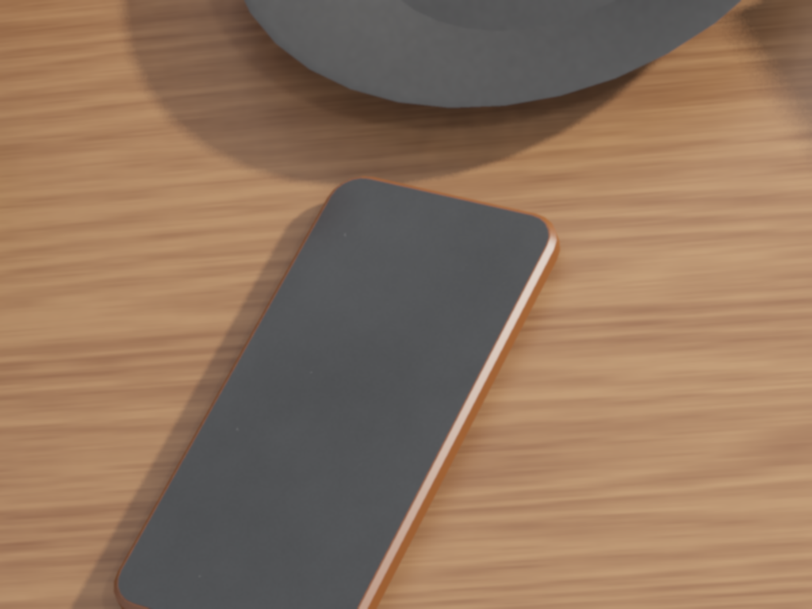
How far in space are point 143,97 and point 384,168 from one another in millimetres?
92

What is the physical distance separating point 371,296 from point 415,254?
0.02 meters

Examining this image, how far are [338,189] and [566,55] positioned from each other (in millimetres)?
81

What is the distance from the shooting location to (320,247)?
1060 millimetres

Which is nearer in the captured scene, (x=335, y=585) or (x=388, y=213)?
(x=335, y=585)

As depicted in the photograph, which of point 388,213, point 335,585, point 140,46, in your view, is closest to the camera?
point 335,585

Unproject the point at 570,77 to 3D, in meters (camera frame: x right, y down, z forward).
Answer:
(0.050, -0.068, 1.062)

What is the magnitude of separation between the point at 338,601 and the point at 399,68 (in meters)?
0.19

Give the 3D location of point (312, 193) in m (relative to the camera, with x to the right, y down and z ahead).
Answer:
(-0.029, -0.034, 1.085)

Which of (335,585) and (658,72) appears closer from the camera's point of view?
(335,585)

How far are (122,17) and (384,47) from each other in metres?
0.10

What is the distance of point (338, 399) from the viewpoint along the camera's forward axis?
3.361ft

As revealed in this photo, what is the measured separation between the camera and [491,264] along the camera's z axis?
1.04m

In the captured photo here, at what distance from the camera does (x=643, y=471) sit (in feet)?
3.25

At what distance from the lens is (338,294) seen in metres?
1.05

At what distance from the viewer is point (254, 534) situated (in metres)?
1.00

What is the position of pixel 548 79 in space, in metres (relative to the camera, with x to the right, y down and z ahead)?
(0.043, -0.068, 1.064)

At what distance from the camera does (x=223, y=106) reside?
1.12 meters

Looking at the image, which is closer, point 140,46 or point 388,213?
point 388,213

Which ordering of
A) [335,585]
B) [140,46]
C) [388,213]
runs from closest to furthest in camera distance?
[335,585], [388,213], [140,46]

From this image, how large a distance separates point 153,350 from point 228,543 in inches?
3.34

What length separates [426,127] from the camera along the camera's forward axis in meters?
1.09

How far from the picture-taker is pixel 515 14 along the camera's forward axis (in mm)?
1101
